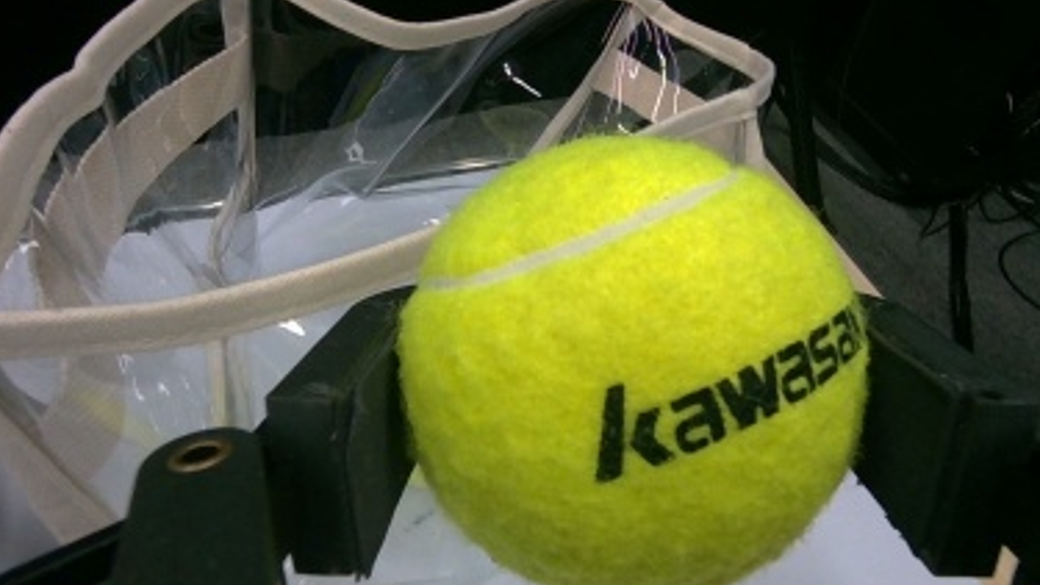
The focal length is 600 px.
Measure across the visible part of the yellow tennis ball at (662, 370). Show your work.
Real size ≈ 6.2 cm
Edges: (400, 370), (866, 370)
Size in the image = 866 - 400 = 466 px
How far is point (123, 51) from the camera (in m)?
0.176
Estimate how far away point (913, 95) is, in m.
1.381
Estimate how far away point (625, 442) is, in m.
0.068
